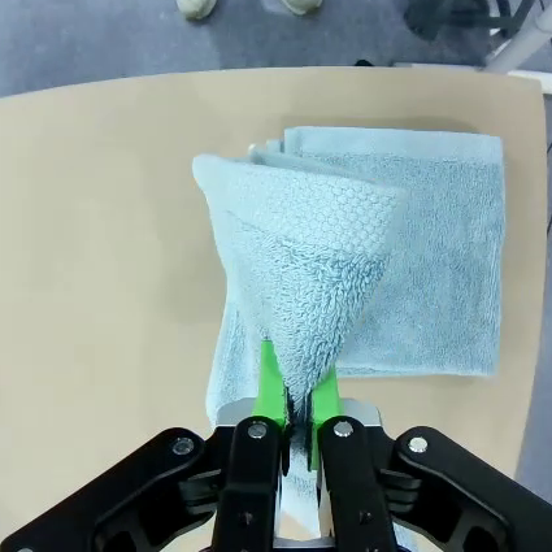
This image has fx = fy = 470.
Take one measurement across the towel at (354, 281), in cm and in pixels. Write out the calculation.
Physical span ~ 18.1 cm
Endpoints: (346, 129), (359, 374)
Span in pixels = sqrt((359 - 346)**2 + (374 - 129)**2) = 245 px
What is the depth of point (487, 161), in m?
0.309
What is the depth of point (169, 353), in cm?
38.3
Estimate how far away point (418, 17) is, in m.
1.077
